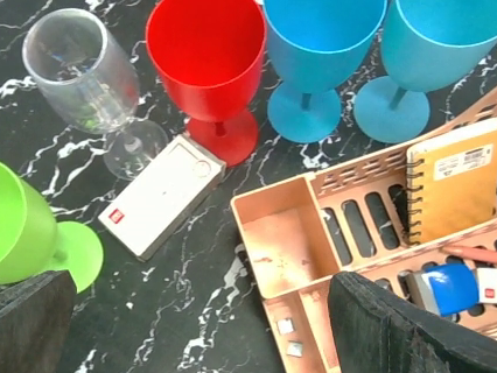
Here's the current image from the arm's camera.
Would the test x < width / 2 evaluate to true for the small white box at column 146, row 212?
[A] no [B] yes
B
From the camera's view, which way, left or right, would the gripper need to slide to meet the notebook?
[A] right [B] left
A
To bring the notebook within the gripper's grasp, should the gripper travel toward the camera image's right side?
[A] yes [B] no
A
